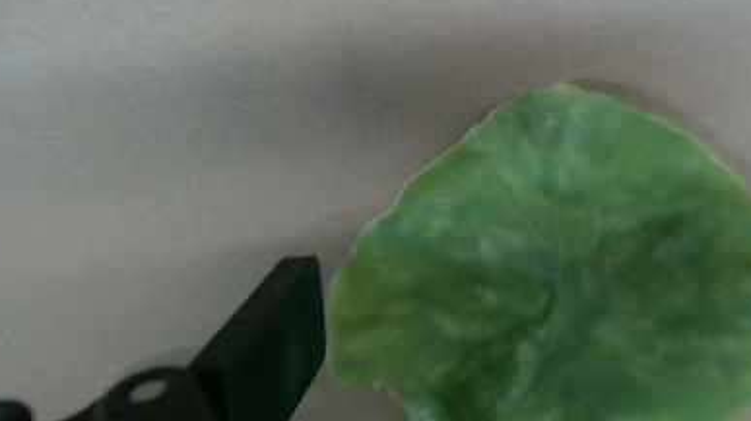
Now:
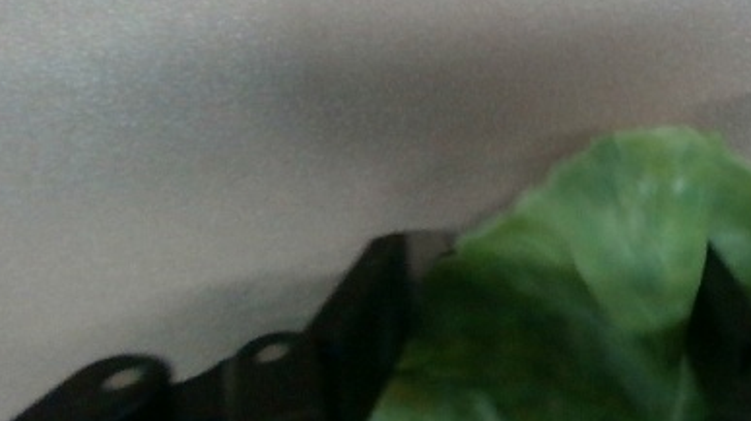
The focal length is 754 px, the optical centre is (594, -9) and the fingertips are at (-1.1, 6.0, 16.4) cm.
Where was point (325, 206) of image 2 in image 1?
[357, 172]
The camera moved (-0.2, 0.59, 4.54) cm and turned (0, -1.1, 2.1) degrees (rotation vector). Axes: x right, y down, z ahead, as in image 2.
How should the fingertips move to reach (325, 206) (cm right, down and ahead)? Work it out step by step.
Same point in image 1: (357, 172)
Lens distortion: small
With the camera's turn undone = (357, 172) rotated by (0, 1.1, -2.1) degrees = (380, 179)
Shift in x = 380 - 325 = 55 px
Pixels from centre = 380 - 594 = -214 px
Depth = (focal length * move right - pixels from centre * move ahead) / shift = (754 * (-0.2) - (-214) * 4.54) / 55 = (-150.8 - (-971.56)) / 55 = 820.76 / 55 = 14.9 cm
Right of the camera = (x - centre x) * depth / focal length = (325 - 594) * 14.9 / 754 = -5.3 cm
Down from the camera = (y - centre y) * depth / focal length = (206 - (-9)) * 14.9 / 754 = 4.2 cm
Offset = (right, down, depth) - fingertips = (-5.3, 4.2, 14.9) - (-1.1, 6.0, 16.4) = (-4.2, -1.8, -1.5) cm
Is that point where the fingertips would close? no
